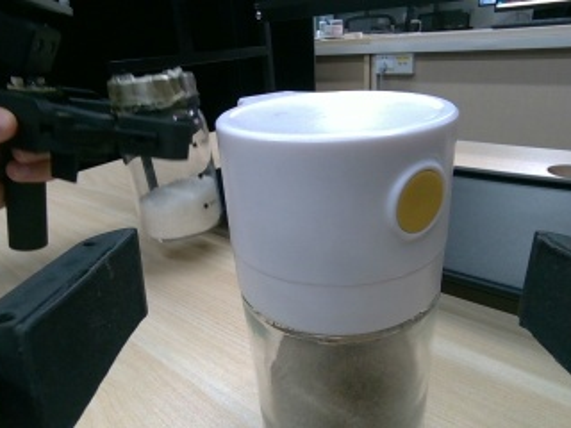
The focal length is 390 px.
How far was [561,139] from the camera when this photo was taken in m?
1.378

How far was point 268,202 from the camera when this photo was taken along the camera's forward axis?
0.289ft

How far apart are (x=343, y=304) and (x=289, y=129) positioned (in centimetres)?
4.4

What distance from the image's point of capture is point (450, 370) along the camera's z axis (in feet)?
0.641

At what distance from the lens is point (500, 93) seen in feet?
4.730

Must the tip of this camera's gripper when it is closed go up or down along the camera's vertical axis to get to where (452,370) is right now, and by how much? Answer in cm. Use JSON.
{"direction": "down", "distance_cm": 7.3}

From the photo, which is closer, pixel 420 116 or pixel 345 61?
pixel 420 116

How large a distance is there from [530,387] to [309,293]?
0.155 meters

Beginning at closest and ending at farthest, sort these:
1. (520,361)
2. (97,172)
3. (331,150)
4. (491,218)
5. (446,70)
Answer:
1. (331,150)
2. (520,361)
3. (491,218)
4. (97,172)
5. (446,70)

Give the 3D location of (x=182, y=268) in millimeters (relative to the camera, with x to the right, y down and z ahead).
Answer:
(-80, 43, 307)

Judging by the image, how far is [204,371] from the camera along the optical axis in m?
0.210

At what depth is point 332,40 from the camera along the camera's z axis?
178.1cm

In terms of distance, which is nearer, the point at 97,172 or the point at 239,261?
the point at 239,261

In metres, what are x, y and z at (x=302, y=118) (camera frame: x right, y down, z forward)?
(0.004, -0.023, 0.093)

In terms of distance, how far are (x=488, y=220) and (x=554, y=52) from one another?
53.51 inches

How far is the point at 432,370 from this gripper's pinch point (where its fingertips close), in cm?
12.9

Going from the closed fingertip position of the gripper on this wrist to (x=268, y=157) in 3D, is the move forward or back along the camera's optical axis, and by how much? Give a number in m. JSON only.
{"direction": "back", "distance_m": 0.029}

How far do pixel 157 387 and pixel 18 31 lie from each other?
254 mm

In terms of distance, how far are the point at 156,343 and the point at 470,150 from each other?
464 mm

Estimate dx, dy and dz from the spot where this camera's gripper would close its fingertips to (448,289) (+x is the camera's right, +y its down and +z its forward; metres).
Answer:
(0.097, 0.044, 0.143)

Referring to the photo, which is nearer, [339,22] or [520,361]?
[520,361]

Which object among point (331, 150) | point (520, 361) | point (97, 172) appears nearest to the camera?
point (331, 150)

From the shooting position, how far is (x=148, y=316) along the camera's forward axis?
0.257m

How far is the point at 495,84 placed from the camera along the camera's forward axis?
1442mm

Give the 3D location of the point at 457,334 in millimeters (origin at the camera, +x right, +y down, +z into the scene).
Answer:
(98, 68, 217)

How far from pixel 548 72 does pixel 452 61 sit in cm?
33.6

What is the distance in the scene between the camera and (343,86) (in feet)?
6.103
